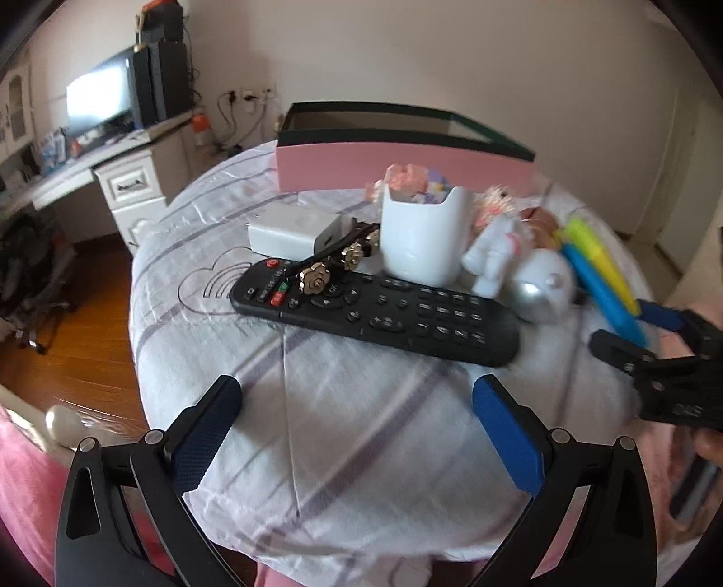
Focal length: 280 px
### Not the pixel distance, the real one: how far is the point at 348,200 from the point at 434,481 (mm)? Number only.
204

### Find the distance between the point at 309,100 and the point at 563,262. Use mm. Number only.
1320

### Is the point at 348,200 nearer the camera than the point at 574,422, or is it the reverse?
point at 574,422

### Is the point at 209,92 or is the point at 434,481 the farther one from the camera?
point at 209,92

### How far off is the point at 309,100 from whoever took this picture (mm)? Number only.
1040

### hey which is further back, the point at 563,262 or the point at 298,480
point at 563,262

